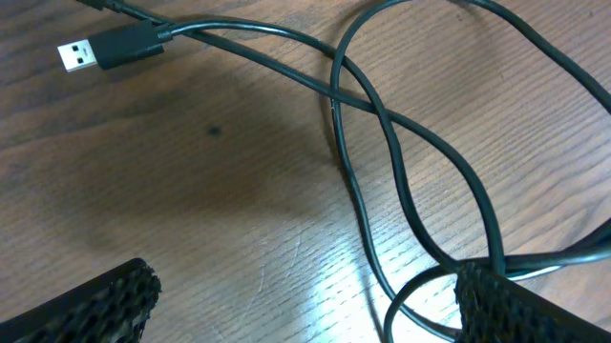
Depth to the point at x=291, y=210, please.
~6.5 inches
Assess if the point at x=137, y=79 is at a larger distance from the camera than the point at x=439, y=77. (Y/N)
N
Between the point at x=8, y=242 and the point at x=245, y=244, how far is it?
~4.3 inches
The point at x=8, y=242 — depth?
~5.6 inches
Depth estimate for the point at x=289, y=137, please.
~6.5 inches
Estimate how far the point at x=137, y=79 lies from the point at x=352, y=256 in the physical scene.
~5.7 inches
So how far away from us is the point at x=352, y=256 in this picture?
~6.7 inches
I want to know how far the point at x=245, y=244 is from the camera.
~6.3 inches
